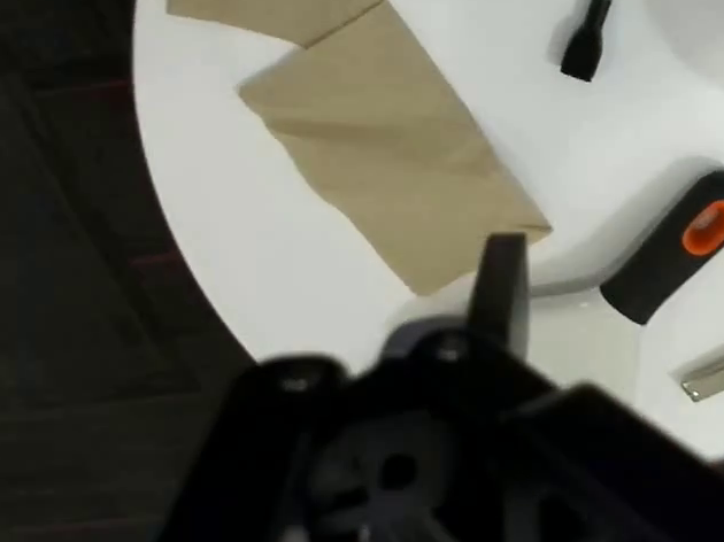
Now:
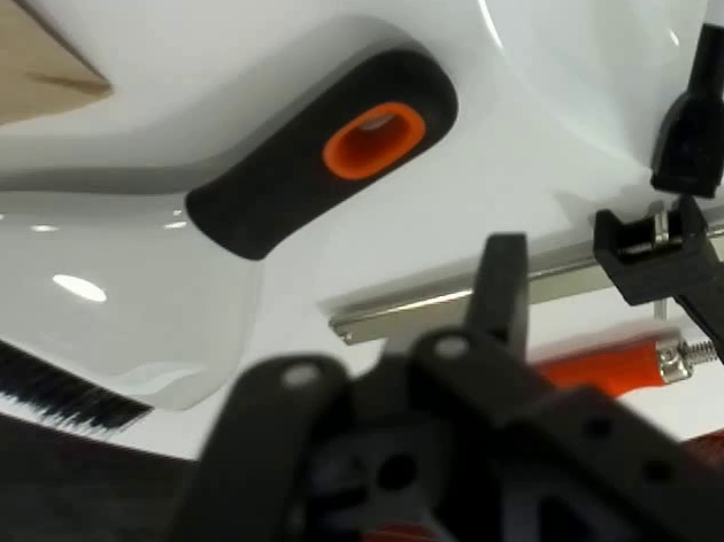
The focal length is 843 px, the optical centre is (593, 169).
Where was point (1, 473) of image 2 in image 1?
out of view
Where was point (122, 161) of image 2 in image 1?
[554, 276]
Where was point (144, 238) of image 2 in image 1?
[575, 318]
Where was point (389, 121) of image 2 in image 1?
[716, 215]
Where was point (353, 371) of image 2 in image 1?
[697, 429]
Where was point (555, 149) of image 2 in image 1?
out of view
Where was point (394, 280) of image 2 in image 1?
[721, 343]
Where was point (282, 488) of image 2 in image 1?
on the gripper
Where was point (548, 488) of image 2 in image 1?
on the gripper
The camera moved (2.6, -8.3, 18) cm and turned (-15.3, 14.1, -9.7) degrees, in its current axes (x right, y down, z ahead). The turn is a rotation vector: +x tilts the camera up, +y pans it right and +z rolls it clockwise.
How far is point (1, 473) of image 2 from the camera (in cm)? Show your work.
In image 1: out of view, so can't triangulate
Depth by eye ≈ 178.4 cm
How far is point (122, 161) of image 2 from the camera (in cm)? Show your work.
In image 1: (554, 276)
Lens distortion: small
With the camera's turn undone = (554, 276) rotated by (15.3, -14.1, 9.7) degrees = (340, 22)
Disparity in x = 340 - 122 = 218 px
Pixels from centre = 340 - 593 = -253 px
Depth = (focal length * move right - pixels from centre * move ahead) / disparity = (843 * 2.6 - (-253) * 18) / 218 = (2191.8 - (-4554)) / 218 = 6745.8 / 218 = 30.9 cm
